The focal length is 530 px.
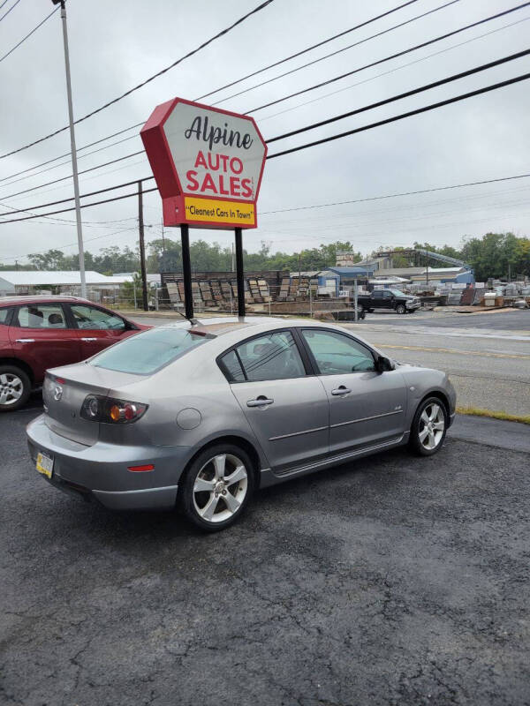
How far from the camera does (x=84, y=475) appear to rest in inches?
135

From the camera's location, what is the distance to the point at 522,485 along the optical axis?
454 cm

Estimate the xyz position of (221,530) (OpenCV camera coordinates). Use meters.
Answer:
(-0.31, 1.25, 3.74)

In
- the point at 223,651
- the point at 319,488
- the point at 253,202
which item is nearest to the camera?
the point at 223,651

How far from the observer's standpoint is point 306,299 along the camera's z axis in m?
34.0

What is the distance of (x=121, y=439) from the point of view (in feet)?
11.2

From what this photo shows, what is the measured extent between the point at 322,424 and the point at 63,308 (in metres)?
5.27

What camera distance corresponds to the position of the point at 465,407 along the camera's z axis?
24.5 feet

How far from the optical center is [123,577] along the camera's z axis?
3207 millimetres

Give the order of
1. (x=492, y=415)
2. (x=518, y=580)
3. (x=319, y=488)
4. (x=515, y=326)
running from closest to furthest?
1. (x=518, y=580)
2. (x=319, y=488)
3. (x=492, y=415)
4. (x=515, y=326)

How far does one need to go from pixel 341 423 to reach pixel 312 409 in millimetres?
371

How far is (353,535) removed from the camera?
3.68 meters

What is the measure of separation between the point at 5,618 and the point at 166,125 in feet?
23.7

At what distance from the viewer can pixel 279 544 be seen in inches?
140

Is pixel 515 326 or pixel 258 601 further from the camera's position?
pixel 515 326

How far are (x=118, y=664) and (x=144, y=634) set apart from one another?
23 cm

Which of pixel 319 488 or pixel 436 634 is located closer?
pixel 436 634

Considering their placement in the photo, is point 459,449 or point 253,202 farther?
point 253,202

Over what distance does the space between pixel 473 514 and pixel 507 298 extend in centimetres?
3954

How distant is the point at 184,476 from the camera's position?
353 cm

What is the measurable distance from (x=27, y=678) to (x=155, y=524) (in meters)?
1.55

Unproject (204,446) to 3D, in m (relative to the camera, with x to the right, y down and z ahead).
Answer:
(-0.41, 0.63, 3.60)

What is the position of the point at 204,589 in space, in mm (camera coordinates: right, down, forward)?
(-347, 1360, 3064)
